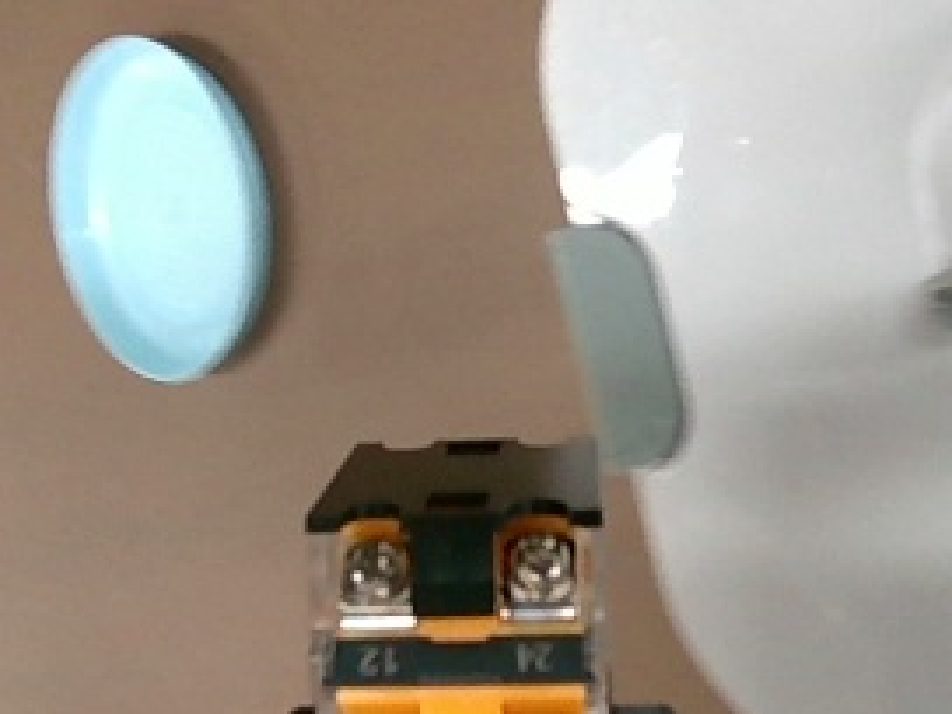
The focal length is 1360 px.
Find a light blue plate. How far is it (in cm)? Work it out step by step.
Position in the image: (159, 201)
Opposite edges: (161, 43), (161, 379)
Size in the image = 379 - 43 = 336 px
True size: about 18.0 cm
Depth = focal length * true size / size in the image = 1360 * 18.0 / 336 = 72.9 cm
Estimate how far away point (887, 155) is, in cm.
29.1
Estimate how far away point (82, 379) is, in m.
0.822
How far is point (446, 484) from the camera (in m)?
0.139
